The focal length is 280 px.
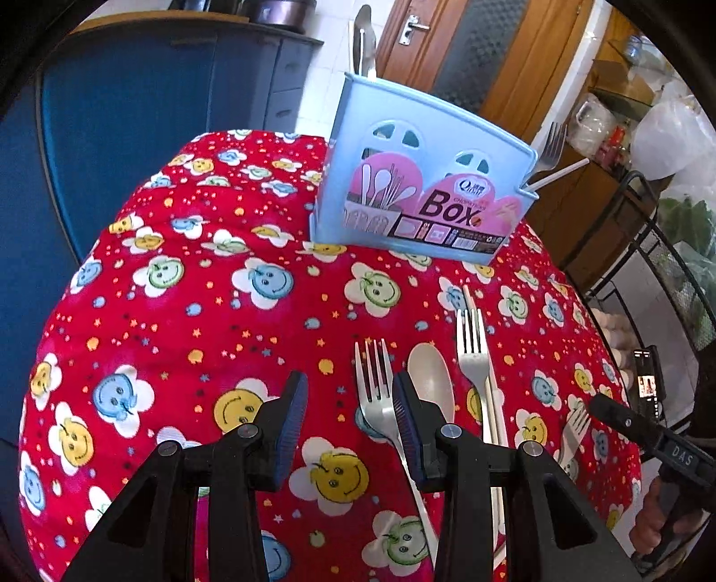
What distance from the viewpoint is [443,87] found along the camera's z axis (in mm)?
946

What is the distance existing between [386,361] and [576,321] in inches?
10.93

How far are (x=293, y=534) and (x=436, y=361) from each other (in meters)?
0.129

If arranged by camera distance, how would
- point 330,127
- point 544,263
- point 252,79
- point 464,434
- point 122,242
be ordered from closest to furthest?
1. point 464,434
2. point 122,242
3. point 544,263
4. point 252,79
5. point 330,127

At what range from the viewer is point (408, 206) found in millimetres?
194

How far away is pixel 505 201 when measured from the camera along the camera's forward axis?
0.645 feet

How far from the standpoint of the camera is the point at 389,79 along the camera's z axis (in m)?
0.964

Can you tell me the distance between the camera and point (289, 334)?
6.38 inches

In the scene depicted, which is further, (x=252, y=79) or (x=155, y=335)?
(x=252, y=79)

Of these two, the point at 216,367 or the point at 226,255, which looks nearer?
the point at 216,367

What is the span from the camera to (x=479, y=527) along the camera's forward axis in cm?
4.1

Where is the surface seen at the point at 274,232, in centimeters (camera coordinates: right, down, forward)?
(-6.7, -6.4, 22.6)

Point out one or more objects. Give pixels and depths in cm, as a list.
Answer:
- desk (201,286): 15.7 cm
- red flowered cloth (188,313): 14.5 cm
- steel fork (376,389): 15.4 cm

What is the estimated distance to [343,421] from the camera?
5.40 inches

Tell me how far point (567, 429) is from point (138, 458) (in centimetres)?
29.6

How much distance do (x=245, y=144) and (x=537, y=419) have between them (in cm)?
45.6

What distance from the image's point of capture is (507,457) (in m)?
0.066

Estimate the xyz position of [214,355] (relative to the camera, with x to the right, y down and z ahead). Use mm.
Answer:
(-77, 27, 138)
